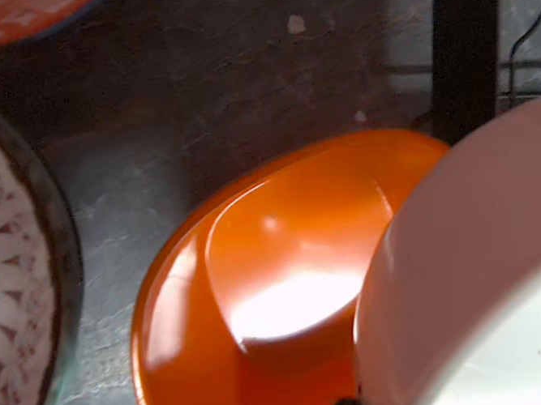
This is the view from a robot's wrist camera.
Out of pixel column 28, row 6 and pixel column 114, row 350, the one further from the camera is pixel column 114, row 350.
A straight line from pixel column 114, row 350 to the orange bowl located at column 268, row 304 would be 58mm long.
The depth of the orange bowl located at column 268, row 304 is 233mm.
